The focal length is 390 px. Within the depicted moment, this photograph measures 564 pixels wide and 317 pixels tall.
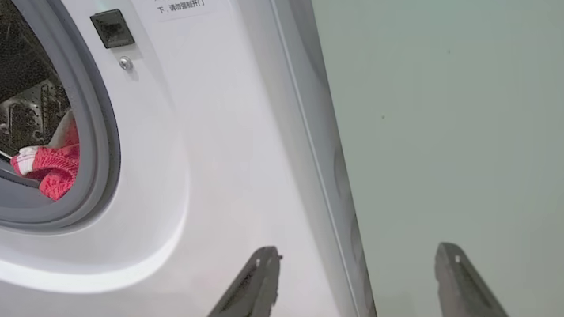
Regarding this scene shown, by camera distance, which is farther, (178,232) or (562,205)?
(178,232)

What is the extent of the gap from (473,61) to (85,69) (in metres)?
0.271

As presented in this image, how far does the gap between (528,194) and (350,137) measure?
13.6 centimetres

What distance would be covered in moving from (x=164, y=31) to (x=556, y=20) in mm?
223

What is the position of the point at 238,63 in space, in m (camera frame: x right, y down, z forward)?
(-0.025, -0.057, 0.251)

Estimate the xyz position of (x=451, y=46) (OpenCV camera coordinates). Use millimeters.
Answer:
(96, -65, 213)

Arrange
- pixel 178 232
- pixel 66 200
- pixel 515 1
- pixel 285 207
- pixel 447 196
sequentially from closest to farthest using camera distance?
pixel 515 1
pixel 447 196
pixel 285 207
pixel 178 232
pixel 66 200

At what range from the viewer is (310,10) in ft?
0.784

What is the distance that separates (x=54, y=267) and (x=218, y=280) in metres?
0.224

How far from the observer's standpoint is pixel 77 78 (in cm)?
31.7

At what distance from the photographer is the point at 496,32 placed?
0.663ft

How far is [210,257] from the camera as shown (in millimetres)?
372

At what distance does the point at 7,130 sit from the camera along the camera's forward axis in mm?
614

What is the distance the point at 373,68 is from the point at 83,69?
0.213 meters

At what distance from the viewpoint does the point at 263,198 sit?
1.017 feet

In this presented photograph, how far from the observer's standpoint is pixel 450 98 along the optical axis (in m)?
0.230

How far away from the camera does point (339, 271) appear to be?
1.181 ft

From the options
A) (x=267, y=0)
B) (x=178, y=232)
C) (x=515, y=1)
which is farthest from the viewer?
(x=178, y=232)

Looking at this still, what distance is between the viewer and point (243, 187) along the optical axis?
0.309 meters

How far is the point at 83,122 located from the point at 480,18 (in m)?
0.300

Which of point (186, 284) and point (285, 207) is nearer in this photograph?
point (285, 207)

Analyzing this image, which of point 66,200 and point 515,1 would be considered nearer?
point 515,1

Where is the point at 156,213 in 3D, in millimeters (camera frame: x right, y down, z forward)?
(-116, 54, 385)
